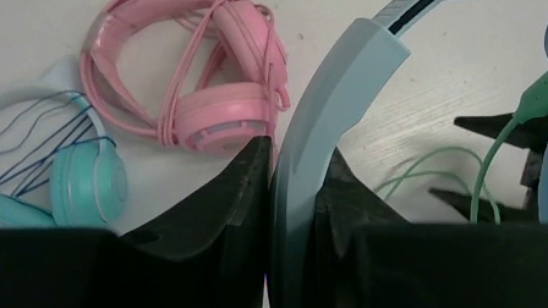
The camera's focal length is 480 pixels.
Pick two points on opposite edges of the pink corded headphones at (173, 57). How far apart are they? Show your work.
Actual span: about 21.4 cm
Edge pixels: (91, 28), (288, 99)
Span in the image = sqrt((288 - 91)^2 + (99 - 28)^2) = 209 px
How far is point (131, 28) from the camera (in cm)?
51.3
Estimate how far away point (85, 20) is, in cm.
52.7
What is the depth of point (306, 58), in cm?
55.2
